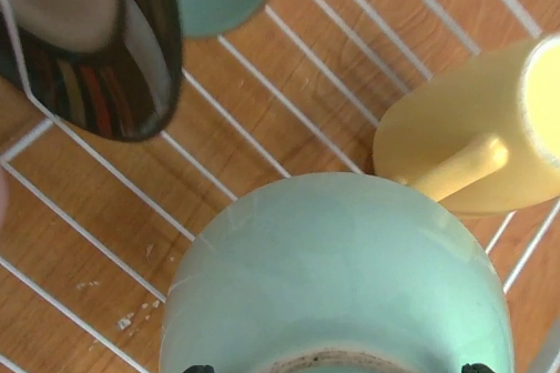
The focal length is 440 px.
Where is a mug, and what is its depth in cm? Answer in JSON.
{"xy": [504, 132], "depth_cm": 16.4}
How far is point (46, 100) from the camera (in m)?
0.197
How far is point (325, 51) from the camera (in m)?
0.266
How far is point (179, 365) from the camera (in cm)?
11.3
